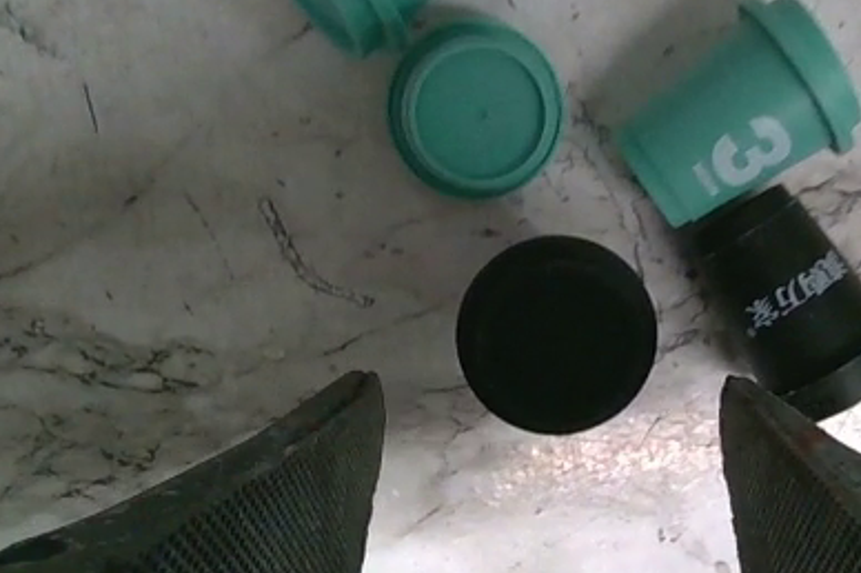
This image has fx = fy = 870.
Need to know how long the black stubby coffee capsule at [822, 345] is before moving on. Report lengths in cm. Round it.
My estimate is 5 centimeters.
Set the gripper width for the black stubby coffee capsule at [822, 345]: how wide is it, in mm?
About 26 millimeters.
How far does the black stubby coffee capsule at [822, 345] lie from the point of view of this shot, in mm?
That's 170 millimeters.
